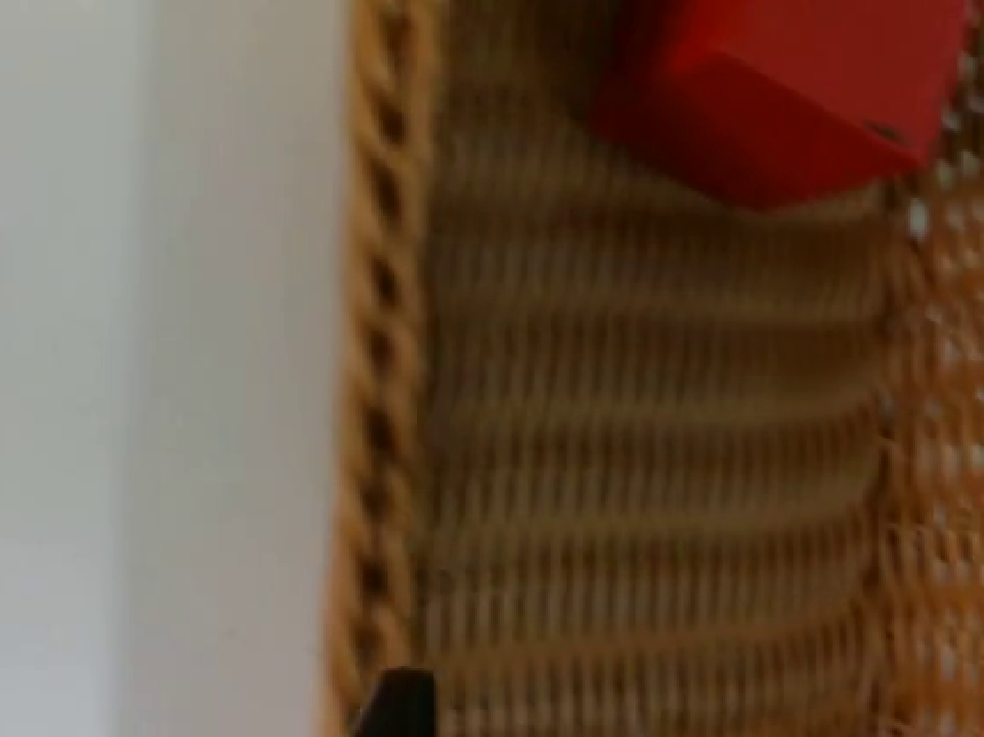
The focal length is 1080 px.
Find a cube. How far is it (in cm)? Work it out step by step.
Position in the image: (780, 91)
Edge pixels: (594, 103), (942, 103)
Apparent span = 942 − 594 = 348 px
Actual span ≈ 6.7 cm
Distance from the camera = focal length × actual span / apparent span = 1080 × 6.7 / 348 = 20.8 cm
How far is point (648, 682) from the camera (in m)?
0.11
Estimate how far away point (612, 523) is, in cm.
24.4
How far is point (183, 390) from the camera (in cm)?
22.7
